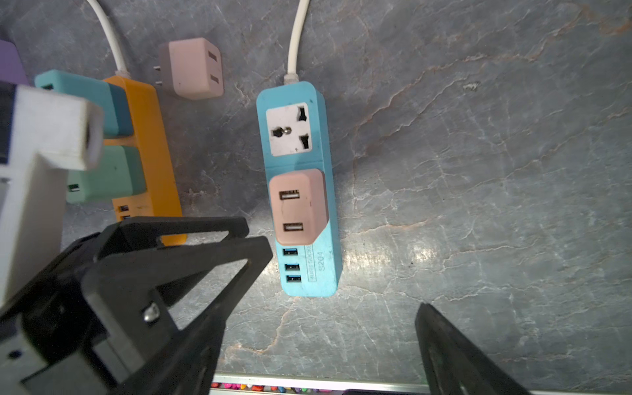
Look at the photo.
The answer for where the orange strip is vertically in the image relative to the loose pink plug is down.
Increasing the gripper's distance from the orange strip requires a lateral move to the right.
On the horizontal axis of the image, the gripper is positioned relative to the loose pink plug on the right.
